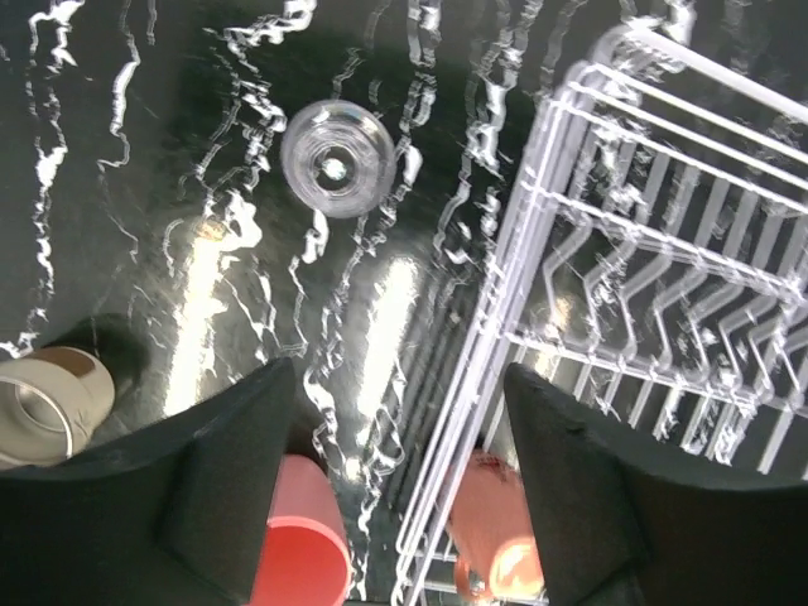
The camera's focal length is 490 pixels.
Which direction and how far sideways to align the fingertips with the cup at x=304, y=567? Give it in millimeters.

Around 65 millimeters to the left.

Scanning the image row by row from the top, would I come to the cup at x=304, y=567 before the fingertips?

No.

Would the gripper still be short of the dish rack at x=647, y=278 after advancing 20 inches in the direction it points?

no

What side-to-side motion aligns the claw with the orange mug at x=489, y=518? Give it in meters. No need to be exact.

Roughly 0.06 meters to the right for the orange mug at x=489, y=518.

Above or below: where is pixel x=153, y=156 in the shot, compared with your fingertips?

In the shot, pixel x=153, y=156 is above the fingertips.

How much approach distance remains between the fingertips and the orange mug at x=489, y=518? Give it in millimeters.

The orange mug at x=489, y=518: 23 millimeters.

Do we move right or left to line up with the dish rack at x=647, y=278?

Right.

